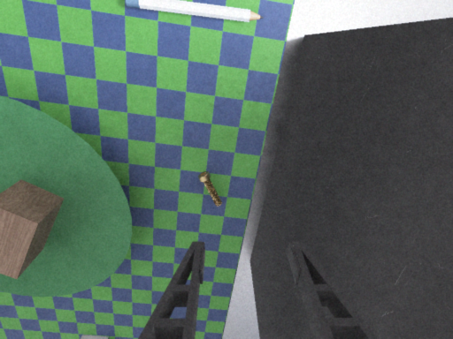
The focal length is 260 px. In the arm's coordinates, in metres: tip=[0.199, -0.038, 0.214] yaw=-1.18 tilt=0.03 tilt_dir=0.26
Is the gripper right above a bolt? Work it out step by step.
Bolt: at (210, 187)
Going straight down, the gripper lands at: (233, 133)
Gap right in the picture ≈ -0.023 m
Gap up in the picture ≈ -0.056 m
Picture right, in the arm's axes = (cos(yaw), sin(yaw)) = (cos(-1.18), sin(-1.18)) = (0.381, -0.925)
Picture up, in the arm's axes = (-sin(yaw), cos(yaw)) = (0.925, 0.381)
Move = gap right * picture right + gap up * picture up = -0.023 * (0.381, -0.925) + (-0.056) * (0.925, 0.381) = (-0.061, 0.000) m
Goal = tip + move = (0.199, -0.038) + (-0.061, 0.000) = (0.138, -0.038) m
Distance to move = sqrt((-0.061)^2 + 0.000^2) = 0.061 m
Lined up (within 0.02 m)? 0.061 >= 0.02, so no
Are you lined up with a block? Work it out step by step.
Block: at (25, 225)
Going straight down, the gripper lands at: (233, 133)
Gap right in the picture ≈ -0.194 m
Gap up in the picture ≈ -0.075 m
Picture right, in the arm's axes = (cos(yaw), sin(yaw)) = (cos(-1.18), sin(-1.18)) = (0.381, -0.925)
Picture up, in the arm's axes = (-sin(yaw), cos(yaw)) = (0.925, 0.381)
Move = gap right * picture right + gap up * picture up = -0.194 * (0.381, -0.925) + (-0.075) * (0.925, 0.381) = (-0.143, 0.151) m
Goal = tip + move = (0.199, -0.038) + (-0.143, 0.151) = (0.056, 0.113) m
Distance to move = sqrt((-0.143)^2 + 0.151^2) = 0.208 m
Lined up (within 0.02 m)? 0.208 >= 0.02, so no
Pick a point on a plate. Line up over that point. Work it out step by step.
Plate: at (82, 213)
Going straight down, the gripper lands at: (233, 133)
Gap right in the picture ≈ -0.166 m
Gap up in the picture ≈ -0.093 m
Picture right, in the arm's axes = (cos(yaw), sin(yaw)) = (cos(-1.18), sin(-1.18)) = (0.381, -0.925)
Picture up, in the arm's axes = (-sin(yaw), cos(yaw)) = (0.925, 0.381)
Move = gap right * picture right + gap up * picture up = -0.166 * (0.381, -0.925) + (-0.093) * (0.925, 0.381) = (-0.149, 0.118) m
Goal = tip + move = (0.199, -0.038) + (-0.149, 0.118) = (0.050, 0.080) m
Distance to move = sqrt((-0.149)^2 + 0.118^2) = 0.190 m
Lined up before the move (within 0.02 m)? 0.190 >= 0.02, so no
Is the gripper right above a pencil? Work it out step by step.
Pencil: at (195, 9)
Going straight down, the gripper lands at: (233, 133)
Gap right in the picture ≈ -0.031 m
Gap up in the picture ≈ 0.103 m
Picture right, in the arm's axes = (cos(yaw), sin(yaw)) = (cos(-1.18), sin(-1.18)) = (0.381, -0.925)
Picture up, in the arm's axes = (-sin(yaw), cos(yaw)) = (0.925, 0.381)
Move = gap right * picture right + gap up * picture up = -0.031 * (0.381, -0.925) + 0.103 * (0.925, 0.381) = (0.083, 0.068) m
Goal = tip + move = (0.199, -0.038) + (0.083, 0.068) = (0.282, 0.030) m
Distance to move = sqrt(0.083^2 + 0.068^2) = 0.107 m
Lined up (within 0.02 m)? 0.107 >= 0.02, so no
